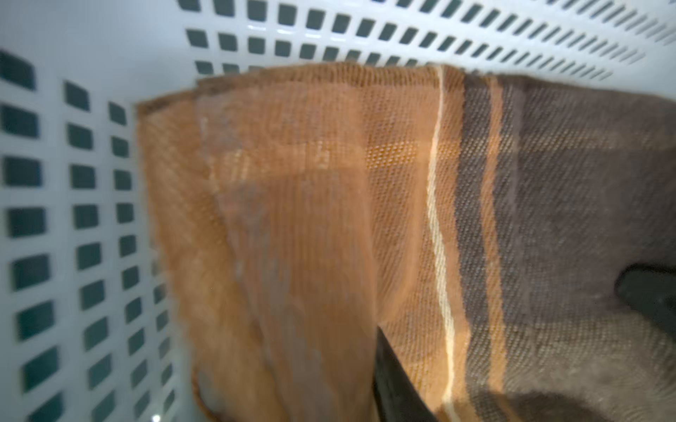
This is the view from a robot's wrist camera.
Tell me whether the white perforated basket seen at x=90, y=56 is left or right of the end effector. left
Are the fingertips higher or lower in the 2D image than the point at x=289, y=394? higher
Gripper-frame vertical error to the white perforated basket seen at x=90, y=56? 9.3 cm up
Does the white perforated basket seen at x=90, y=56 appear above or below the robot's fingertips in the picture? above
